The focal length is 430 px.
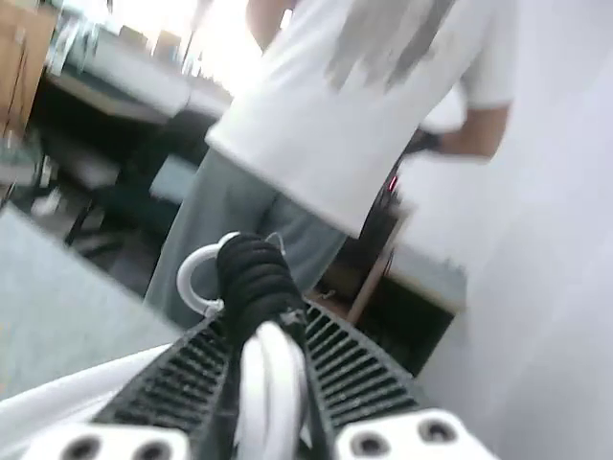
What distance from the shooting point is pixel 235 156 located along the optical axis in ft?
2.594

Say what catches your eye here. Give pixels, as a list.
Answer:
- small white ring (193, 280)

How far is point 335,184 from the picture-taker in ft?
2.620

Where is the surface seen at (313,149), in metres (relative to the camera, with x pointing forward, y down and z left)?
(0.778, -0.136, -0.023)

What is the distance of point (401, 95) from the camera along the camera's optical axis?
0.766 meters

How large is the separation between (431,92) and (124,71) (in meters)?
1.768

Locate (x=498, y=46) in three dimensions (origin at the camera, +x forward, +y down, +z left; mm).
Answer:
(780, -320, -353)

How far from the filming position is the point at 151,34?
2113 millimetres

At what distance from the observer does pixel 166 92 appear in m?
2.090

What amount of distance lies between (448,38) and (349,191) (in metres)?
0.308

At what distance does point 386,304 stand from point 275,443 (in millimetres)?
1353

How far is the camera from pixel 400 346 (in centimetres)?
143.1

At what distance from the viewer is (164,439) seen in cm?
7.4

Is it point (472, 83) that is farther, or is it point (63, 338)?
point (472, 83)

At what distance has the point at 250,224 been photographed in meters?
0.840

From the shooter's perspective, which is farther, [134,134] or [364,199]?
[134,134]

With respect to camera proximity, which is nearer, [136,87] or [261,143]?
[261,143]

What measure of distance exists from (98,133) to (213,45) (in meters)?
0.698
